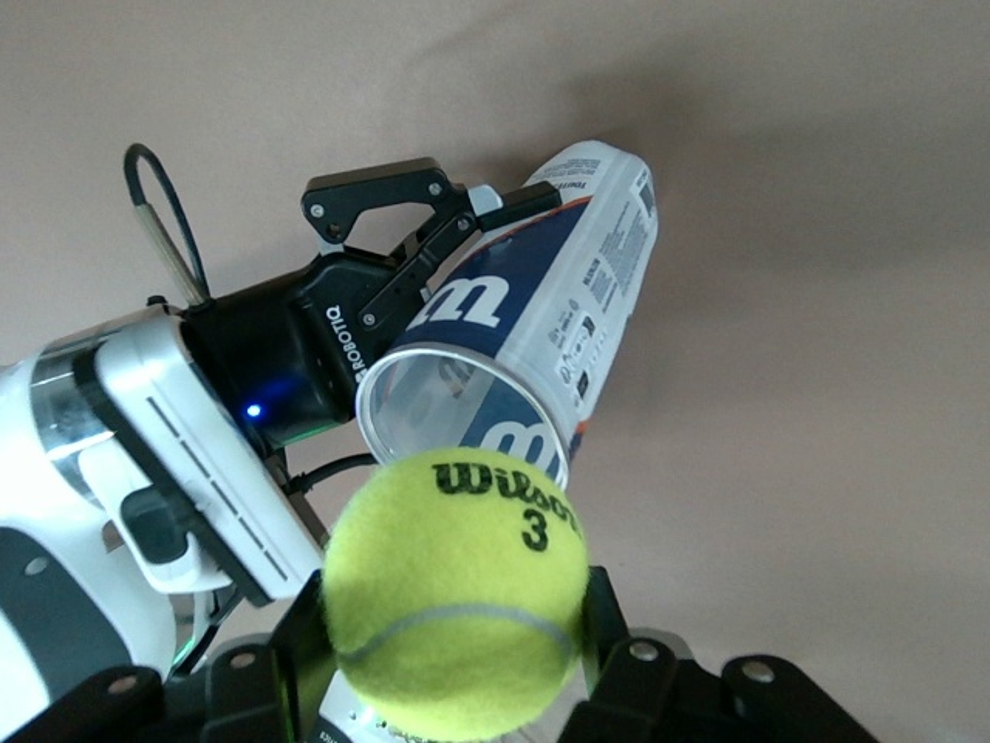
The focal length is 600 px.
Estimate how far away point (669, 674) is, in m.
0.106
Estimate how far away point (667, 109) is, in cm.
30.1
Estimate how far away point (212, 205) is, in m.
0.471
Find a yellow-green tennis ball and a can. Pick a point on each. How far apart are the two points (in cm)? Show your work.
Yellow-green tennis ball: at (455, 573), depth ~ 12.4 cm
Can: at (500, 364), depth ~ 16.5 cm
Difference in the image plane ~ 4.5 cm
Depth difference = 16.5 - 12.4 = 4.1 cm
Distance = sqrt(difference in the image plane**2 + depth difference**2) = sqrt(4.5**2 + 4.1**2) = 6.1 cm
